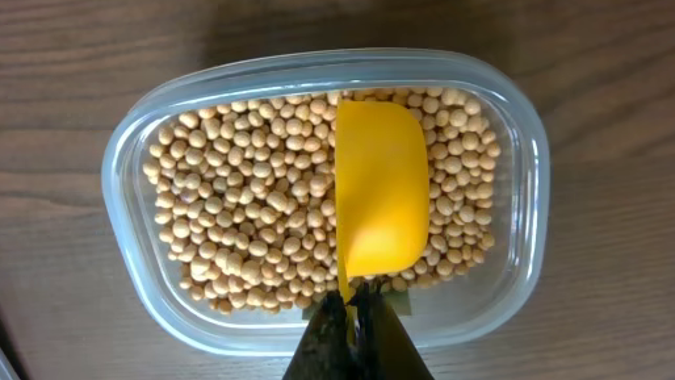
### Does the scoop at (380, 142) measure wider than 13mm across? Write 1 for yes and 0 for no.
1

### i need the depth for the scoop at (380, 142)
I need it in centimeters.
13.9cm or so.

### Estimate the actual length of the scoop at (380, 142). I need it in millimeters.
My estimate is 56mm.

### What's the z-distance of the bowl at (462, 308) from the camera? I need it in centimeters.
About 17.8cm from the camera.

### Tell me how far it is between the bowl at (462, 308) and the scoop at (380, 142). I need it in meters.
I get 0.086m.

